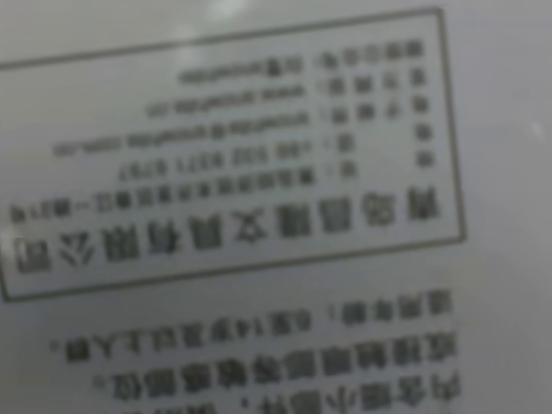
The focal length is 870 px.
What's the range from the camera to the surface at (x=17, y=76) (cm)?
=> Roughly 7.0 cm
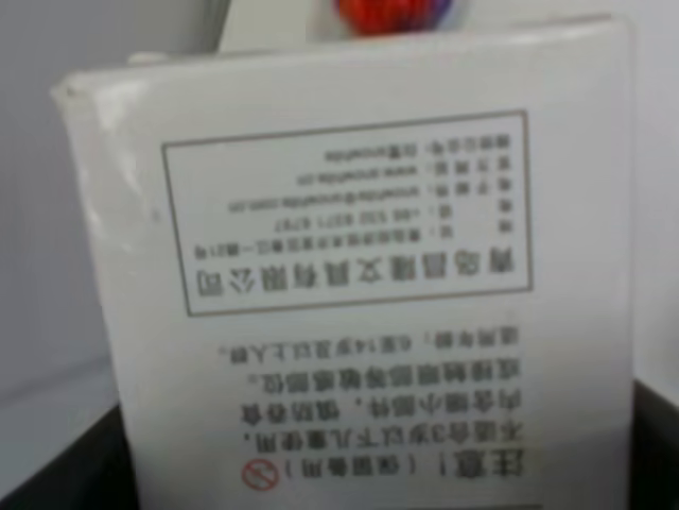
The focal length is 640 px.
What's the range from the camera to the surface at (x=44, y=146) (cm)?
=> Roughly 39.0 cm
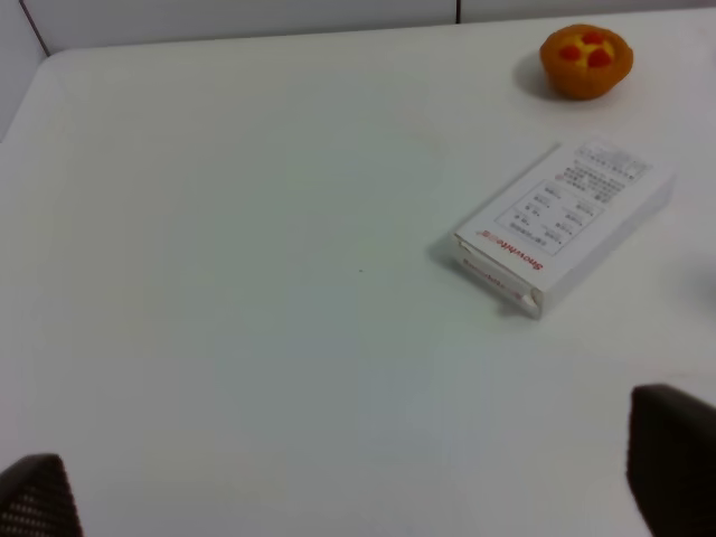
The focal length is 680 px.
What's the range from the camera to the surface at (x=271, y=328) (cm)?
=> Roughly 46.0 cm
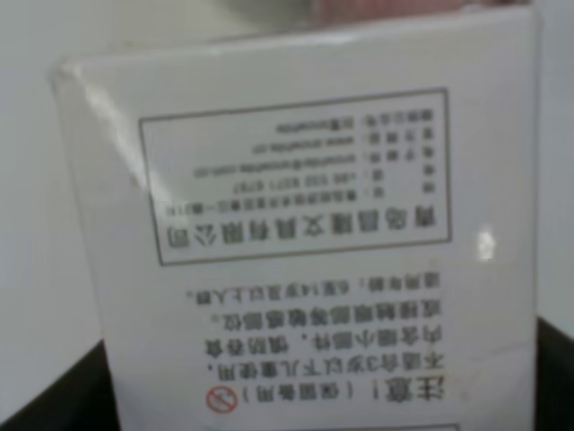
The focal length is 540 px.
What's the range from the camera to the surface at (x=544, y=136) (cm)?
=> Roughly 29.1 cm
